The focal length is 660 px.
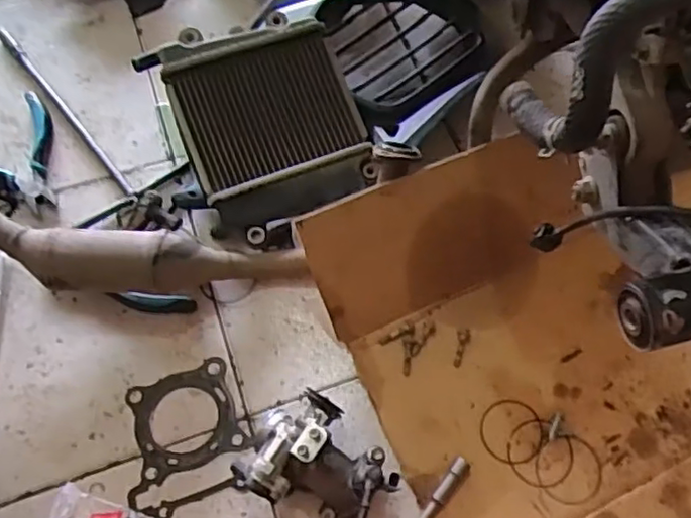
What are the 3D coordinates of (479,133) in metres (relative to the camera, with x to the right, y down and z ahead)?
(0.130, -0.121, 0.627)

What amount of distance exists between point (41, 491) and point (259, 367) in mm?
210

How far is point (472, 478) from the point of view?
57.6 cm

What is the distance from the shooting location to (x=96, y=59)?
0.822m

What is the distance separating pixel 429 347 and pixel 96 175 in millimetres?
407

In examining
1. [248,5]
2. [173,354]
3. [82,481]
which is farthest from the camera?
[248,5]

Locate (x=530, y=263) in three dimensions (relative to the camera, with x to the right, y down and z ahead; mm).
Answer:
(193, 5, 674)

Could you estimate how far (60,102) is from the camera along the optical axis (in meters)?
0.787

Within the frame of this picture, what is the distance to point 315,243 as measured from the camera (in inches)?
23.31

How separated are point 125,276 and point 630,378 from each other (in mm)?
475

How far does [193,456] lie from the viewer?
60.2 cm

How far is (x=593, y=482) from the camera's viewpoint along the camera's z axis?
570mm

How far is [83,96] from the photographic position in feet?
2.608

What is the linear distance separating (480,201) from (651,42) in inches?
11.62

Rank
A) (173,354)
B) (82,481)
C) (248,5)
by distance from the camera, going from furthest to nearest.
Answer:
(248,5)
(173,354)
(82,481)

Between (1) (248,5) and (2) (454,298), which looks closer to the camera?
(2) (454,298)

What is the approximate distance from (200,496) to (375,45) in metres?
0.552

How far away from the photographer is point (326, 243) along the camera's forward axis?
0.596 metres

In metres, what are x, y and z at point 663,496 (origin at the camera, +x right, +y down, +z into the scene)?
(0.281, 0.210, 0.563)

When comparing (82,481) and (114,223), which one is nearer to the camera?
(82,481)

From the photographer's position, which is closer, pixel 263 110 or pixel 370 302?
pixel 370 302

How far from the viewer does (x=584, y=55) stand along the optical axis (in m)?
0.328

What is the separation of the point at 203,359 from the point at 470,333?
0.257m
